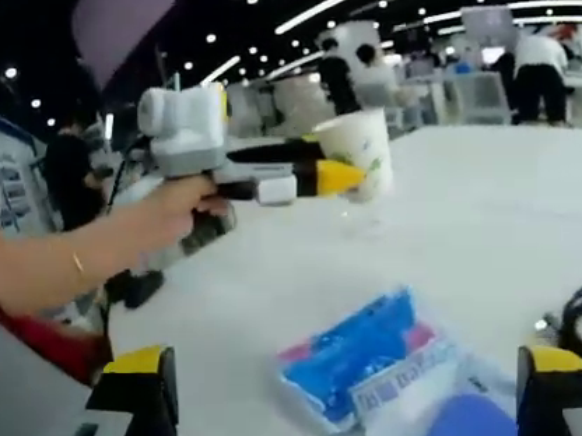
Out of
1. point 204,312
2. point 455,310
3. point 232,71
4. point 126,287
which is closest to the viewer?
point 455,310

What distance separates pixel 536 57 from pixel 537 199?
1.823 metres

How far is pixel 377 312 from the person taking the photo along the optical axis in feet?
0.769

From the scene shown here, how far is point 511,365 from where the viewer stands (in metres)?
0.167

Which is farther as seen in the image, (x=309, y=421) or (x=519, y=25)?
(x=519, y=25)

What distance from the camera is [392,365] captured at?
199 millimetres

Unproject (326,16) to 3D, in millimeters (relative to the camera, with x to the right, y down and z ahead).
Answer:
(484, -3711, 4530)

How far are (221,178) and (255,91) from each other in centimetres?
555.6

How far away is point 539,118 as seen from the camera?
4.805 ft

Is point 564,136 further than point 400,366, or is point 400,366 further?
point 564,136

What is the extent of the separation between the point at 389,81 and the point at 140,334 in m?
2.919

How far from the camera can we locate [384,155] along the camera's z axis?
10.39 inches

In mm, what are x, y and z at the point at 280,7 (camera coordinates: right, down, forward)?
(-325, -3335, 3892)

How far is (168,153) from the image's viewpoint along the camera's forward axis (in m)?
0.220

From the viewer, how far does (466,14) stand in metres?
2.084

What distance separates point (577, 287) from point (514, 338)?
0.334 feet

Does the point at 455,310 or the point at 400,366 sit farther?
the point at 455,310

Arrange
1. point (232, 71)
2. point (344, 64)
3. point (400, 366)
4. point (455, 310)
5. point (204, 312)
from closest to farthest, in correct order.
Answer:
point (400, 366) → point (455, 310) → point (204, 312) → point (344, 64) → point (232, 71)

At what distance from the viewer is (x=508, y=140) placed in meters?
0.641

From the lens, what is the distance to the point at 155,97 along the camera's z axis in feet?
0.641

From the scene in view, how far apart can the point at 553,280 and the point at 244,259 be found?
0.458 meters

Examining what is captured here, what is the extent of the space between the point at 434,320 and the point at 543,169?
0.446 m

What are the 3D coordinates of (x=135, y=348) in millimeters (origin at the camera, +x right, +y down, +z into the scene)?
(-238, 186, 365)
